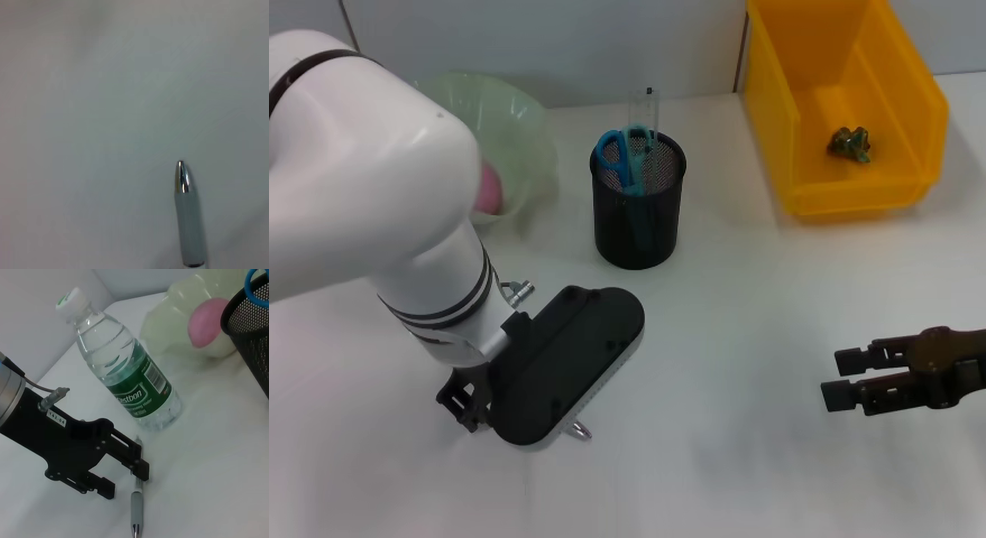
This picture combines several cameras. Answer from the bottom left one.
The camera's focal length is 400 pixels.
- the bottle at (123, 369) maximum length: 17.9 centimetres.
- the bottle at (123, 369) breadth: 5.9 centimetres.
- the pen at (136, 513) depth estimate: 38.9 centimetres.
